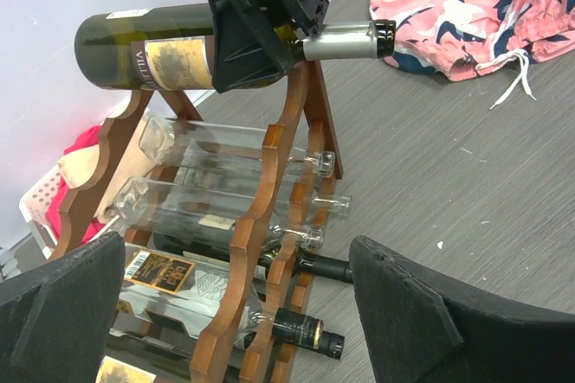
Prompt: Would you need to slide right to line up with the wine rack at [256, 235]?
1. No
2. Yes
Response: 2

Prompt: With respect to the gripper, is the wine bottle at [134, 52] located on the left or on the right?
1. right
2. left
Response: 2

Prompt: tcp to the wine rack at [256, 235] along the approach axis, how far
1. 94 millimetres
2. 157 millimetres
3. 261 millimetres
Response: 1

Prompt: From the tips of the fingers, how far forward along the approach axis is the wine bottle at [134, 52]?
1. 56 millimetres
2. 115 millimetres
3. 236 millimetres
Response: 3

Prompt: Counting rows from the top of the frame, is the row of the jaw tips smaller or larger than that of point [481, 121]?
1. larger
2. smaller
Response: 1

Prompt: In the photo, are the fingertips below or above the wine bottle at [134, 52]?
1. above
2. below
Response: 2

